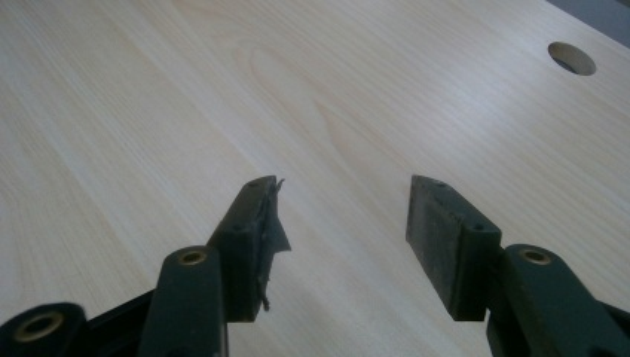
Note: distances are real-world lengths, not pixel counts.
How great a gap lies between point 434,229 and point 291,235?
112 millimetres

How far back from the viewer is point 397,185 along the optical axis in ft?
0.71

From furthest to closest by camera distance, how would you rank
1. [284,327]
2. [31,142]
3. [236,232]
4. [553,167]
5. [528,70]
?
[528,70] > [553,167] > [31,142] > [284,327] > [236,232]

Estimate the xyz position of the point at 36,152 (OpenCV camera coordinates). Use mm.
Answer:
(-161, -15, 185)

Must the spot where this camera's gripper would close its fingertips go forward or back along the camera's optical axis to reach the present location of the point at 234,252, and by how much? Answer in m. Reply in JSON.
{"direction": "back", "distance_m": 0.040}

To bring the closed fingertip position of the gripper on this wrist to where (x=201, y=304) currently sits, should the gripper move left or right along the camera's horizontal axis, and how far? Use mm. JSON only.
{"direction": "left", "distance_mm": 28}

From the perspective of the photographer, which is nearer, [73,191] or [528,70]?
[73,191]

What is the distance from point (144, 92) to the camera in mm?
218

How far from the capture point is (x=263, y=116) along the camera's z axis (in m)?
0.23

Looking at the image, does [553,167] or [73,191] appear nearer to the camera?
[73,191]

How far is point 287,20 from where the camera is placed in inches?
11.15

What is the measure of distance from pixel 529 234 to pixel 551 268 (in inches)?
7.16

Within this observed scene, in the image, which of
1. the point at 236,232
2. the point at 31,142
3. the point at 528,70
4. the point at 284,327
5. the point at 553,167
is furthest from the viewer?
the point at 528,70

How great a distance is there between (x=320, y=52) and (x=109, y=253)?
20.8 centimetres

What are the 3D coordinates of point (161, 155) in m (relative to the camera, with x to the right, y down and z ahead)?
(-0.094, -0.014, 0.198)

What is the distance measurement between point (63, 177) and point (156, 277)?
0.267 ft

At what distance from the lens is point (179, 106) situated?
0.714 ft

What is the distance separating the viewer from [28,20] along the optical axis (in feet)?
0.76

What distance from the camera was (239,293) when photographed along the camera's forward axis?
7.3 cm

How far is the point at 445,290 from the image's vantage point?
0.08 meters

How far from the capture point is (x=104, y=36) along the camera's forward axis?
0.779 feet

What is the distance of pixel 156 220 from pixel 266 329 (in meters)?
0.08

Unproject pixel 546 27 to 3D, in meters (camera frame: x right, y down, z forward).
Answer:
(0.255, -0.166, 0.353)

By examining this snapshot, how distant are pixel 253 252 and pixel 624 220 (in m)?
0.29

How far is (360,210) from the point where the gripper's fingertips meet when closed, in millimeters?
93

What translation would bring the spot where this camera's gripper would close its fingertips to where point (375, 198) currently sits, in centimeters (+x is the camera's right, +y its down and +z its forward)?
(3.0, 0.7, 9.6)

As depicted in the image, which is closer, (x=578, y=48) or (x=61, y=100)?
(x=61, y=100)
